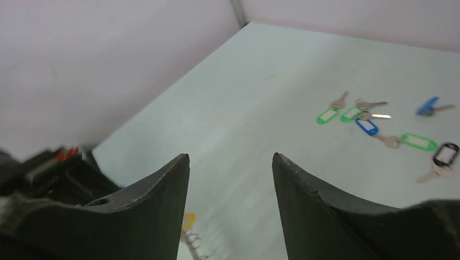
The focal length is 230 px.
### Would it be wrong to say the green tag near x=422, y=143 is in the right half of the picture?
no

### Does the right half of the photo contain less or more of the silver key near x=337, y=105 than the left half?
more

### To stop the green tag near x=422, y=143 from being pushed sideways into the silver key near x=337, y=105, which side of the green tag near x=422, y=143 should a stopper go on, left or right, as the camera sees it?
left

